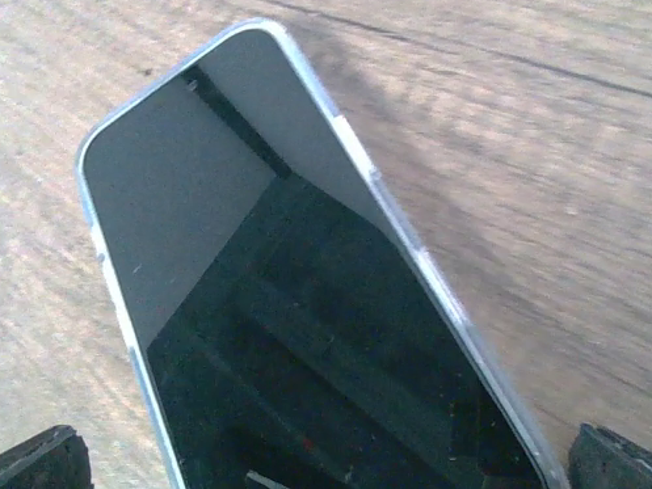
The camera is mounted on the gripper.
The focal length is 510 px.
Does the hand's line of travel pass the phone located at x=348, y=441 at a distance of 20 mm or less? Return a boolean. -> true
